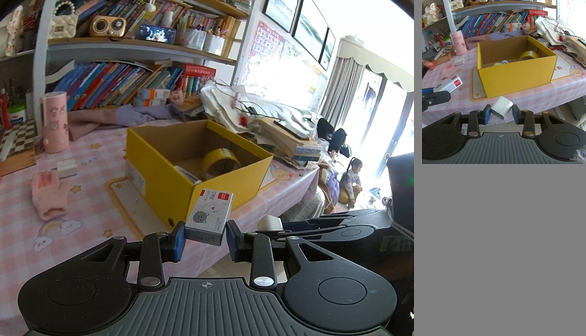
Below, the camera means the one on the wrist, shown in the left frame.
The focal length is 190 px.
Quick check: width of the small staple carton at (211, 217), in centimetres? I'd say 2.9 centimetres.
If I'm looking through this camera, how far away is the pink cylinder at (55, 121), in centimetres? 37.8 centimetres from the camera.
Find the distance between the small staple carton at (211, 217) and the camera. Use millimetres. Approximately 146 millimetres.
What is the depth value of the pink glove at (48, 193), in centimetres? Depth: 28.5 centimetres.
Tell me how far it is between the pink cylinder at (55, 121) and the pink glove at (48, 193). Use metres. Around 0.222 metres.
